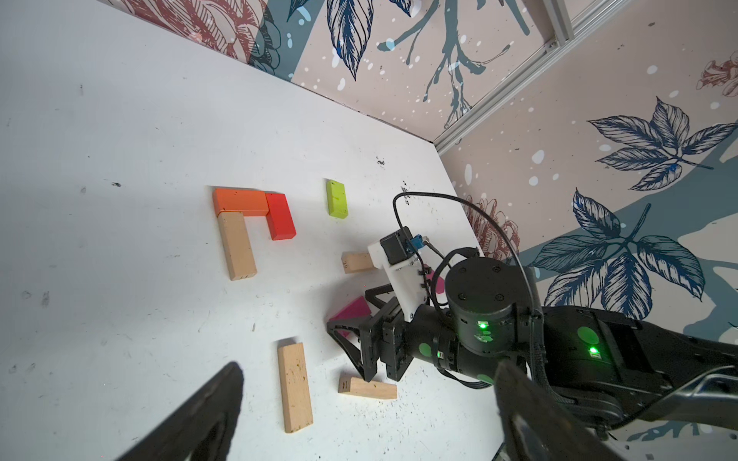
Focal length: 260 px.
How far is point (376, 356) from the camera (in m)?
0.283
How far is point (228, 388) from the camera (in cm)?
8.6
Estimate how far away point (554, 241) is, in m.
0.676
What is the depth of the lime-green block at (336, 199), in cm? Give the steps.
Real size ≈ 6.4 cm
Edges: (335, 181), (338, 218)
Size in pixels = √((338 - 335)² + (218 - 181)²) = 37 px
Distance = focal length · real size / size in pixels = 260 · 6.4 / 37 = 45.0 cm
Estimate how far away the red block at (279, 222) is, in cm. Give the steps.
Real size ≈ 6.3 cm
Edges: (272, 193), (284, 239)
Size in pixels = √((284 - 272)² + (239 - 193)²) = 48 px
Distance = focal length · real size / size in pixels = 260 · 6.3 / 48 = 34.1 cm
